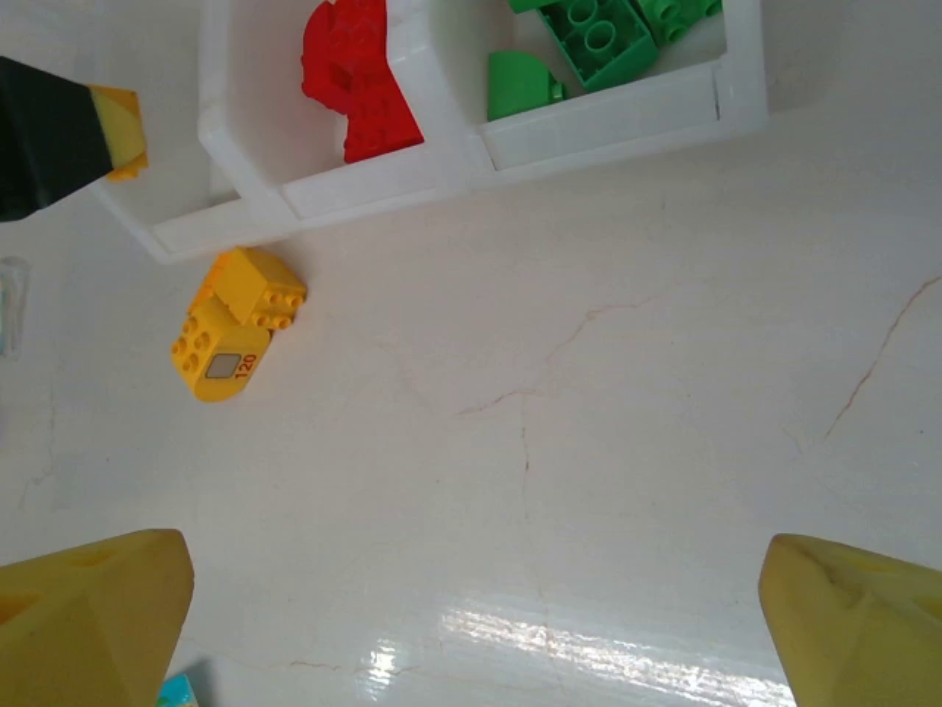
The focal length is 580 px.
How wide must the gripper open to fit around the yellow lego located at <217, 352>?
around 4.9 cm
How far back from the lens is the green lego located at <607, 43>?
around 23.6 cm
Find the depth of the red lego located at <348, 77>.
around 31.4 cm
